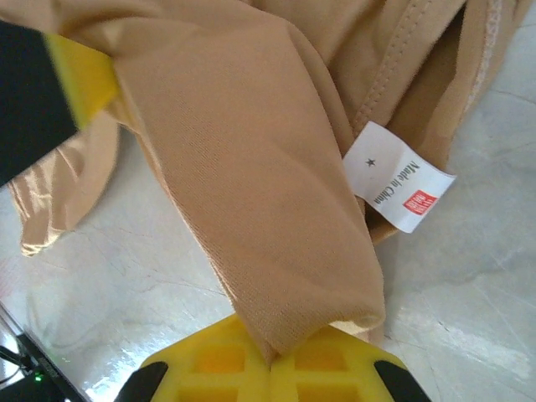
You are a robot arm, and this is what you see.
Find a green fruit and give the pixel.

I can't see the green fruit here.

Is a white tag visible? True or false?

true

